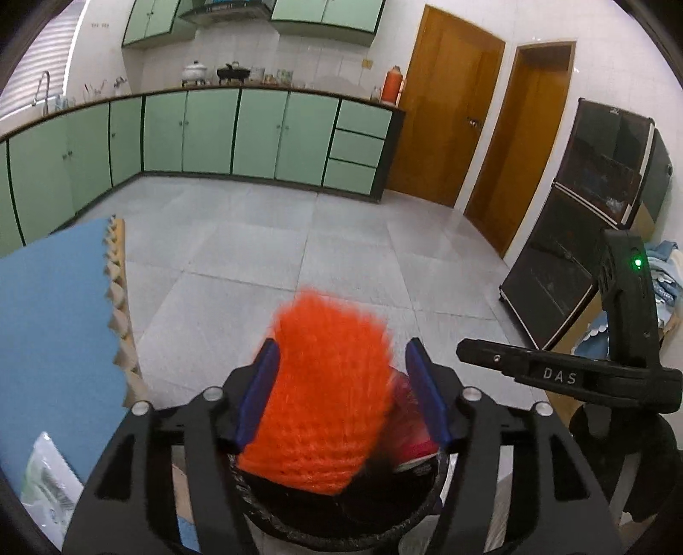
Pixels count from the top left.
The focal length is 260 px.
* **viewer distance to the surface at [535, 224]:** 3 feet
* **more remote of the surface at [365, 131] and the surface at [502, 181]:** The surface at [502, 181]
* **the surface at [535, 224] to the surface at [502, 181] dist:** 4 feet
